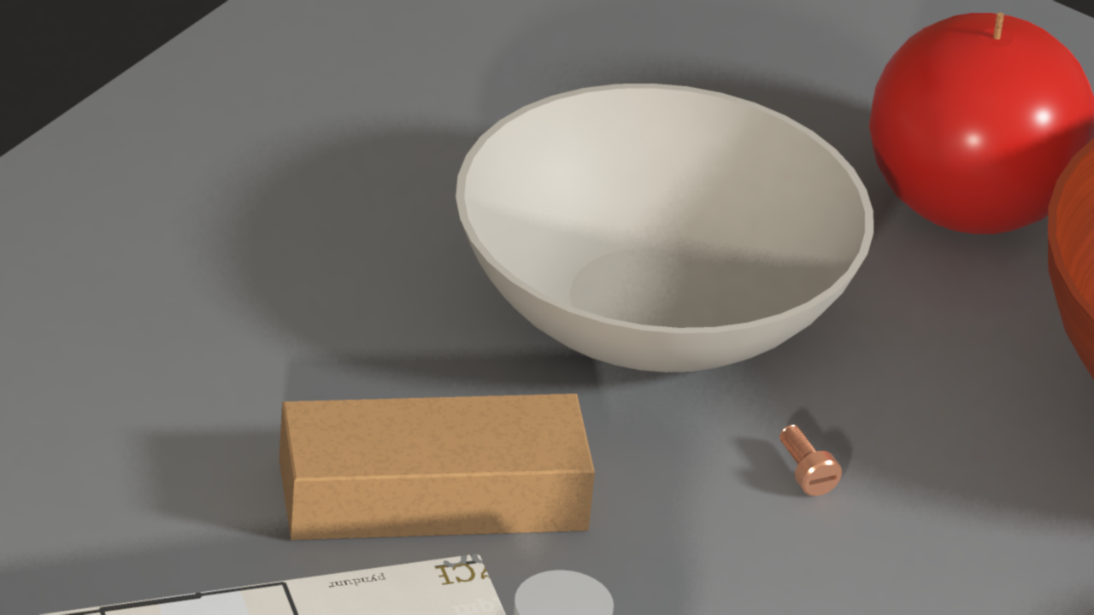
Q1. Checking: how far is the bolt at (810, 463) from my camera right now (metres)? Return JSON.
A1. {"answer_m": 1.69}

Q2. Give the depth of the bowl at (662, 223) relative to the camera. Report lengths in metres. Return JSON.
A2. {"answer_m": 1.81}

Q3. Find the distance between the box at (435, 466) and the camera. Report lengths in metres. Return JSON.
A3. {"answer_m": 1.66}

Q4. the spot at pixel (452, 436) further than 3 m from cam
Return JSON.
A4. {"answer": false}

Q5. distance camera the spot at pixel (883, 614)
Report lengths in metres. Return JSON.
A5. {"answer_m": 1.66}

